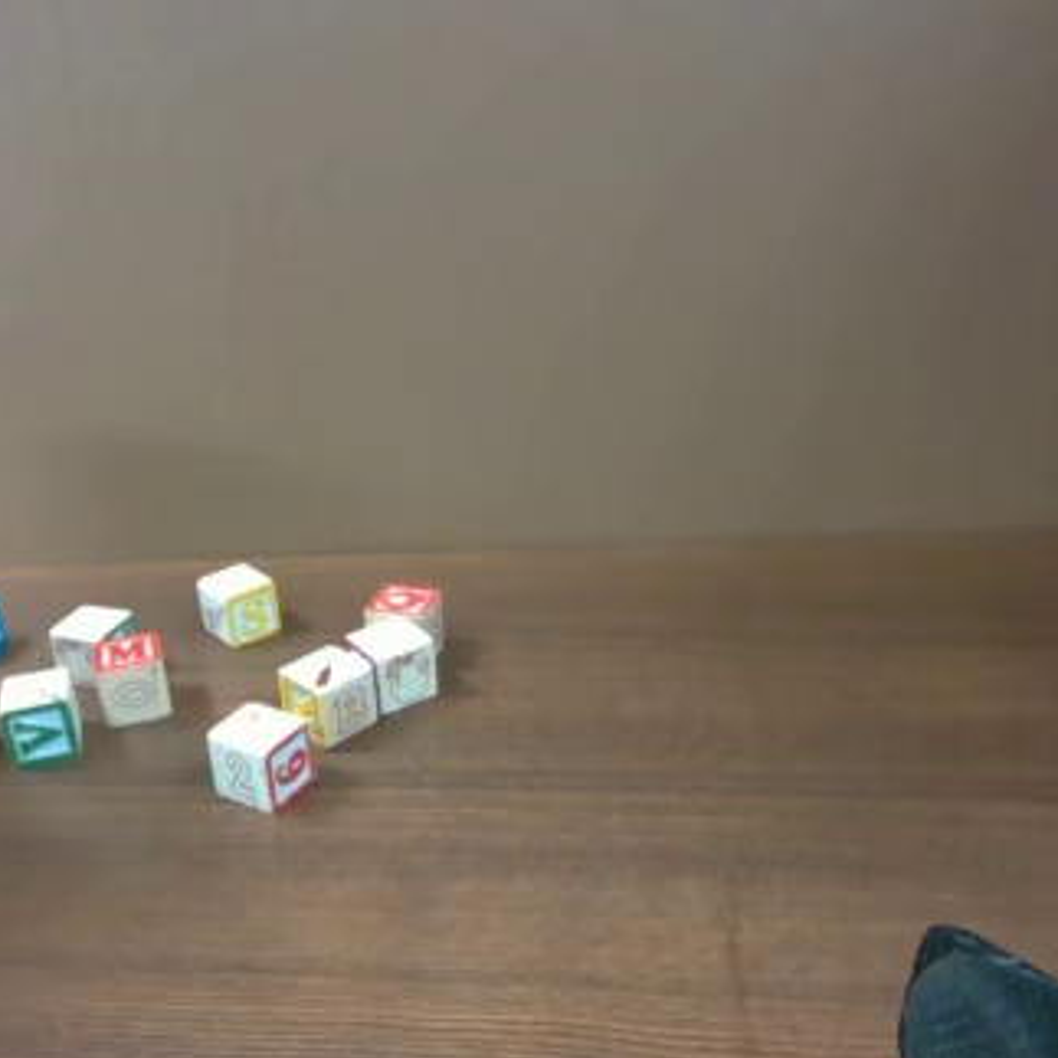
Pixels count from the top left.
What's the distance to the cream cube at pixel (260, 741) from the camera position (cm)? 41.5 cm
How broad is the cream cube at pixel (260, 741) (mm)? 42 mm
